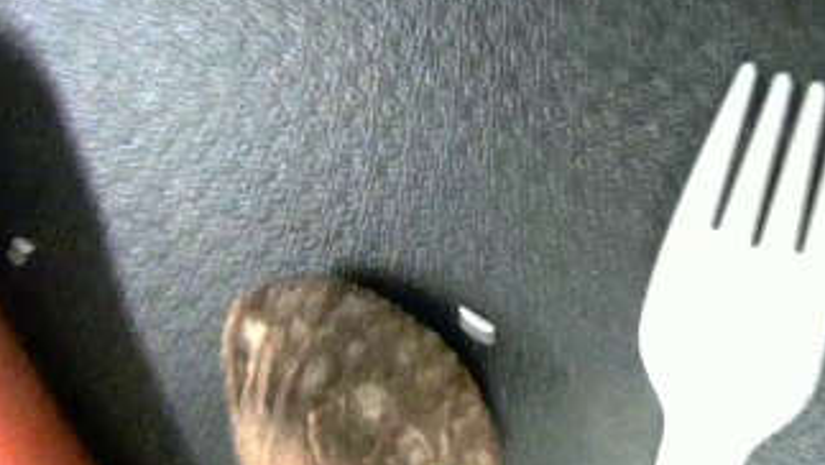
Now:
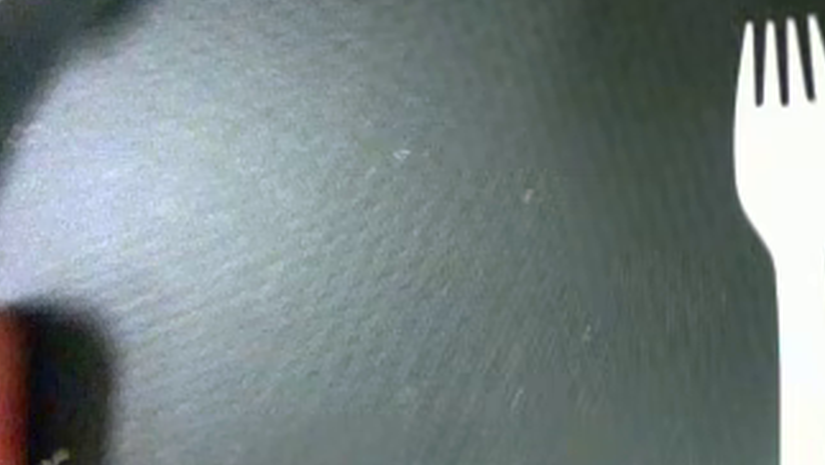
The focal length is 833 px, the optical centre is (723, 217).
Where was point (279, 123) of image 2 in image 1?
out of view
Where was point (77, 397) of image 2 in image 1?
[9, 155]
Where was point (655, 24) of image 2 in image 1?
out of view
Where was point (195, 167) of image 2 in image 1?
out of view
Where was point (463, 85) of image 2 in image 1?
out of view
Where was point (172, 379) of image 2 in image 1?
[129, 85]
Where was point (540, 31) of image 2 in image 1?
out of view
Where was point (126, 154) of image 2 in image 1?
out of view
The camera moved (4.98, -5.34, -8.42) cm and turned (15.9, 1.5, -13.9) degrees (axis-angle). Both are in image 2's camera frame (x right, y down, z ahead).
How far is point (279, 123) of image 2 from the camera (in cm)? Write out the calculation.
In image 1: out of view, so can't triangulate
Estimated depth ≈ 22.8 cm
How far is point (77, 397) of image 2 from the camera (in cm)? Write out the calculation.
In image 1: (9, 155)
Lens distortion: too large to triangulate
Estimated depth ≈ 23.6 cm
